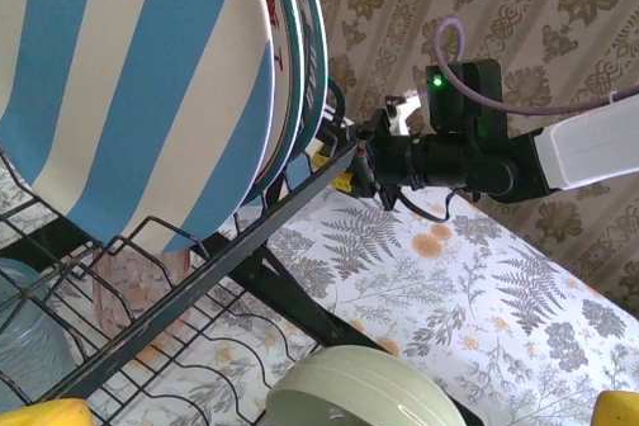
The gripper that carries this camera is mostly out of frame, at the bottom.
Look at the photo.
**Question:** Tell me how much farther the gripper must advance to line up with the plate near x=116, y=53.
**Answer:** 16.8 centimeters

**Question:** I'm trying to aim at the plate near x=116, y=53 — tell me the sideways and up/down shift.
**Answer:** left: 10.0 centimeters, up: 5.0 centimeters

**Question:** The bowl near x=353, y=410: how far in front of the fingers, along the direction the hand points?
**Answer:** 14.6 centimeters

**Question:** Whether the bowl near x=353, y=410 is to the gripper's right.
**Answer:** yes

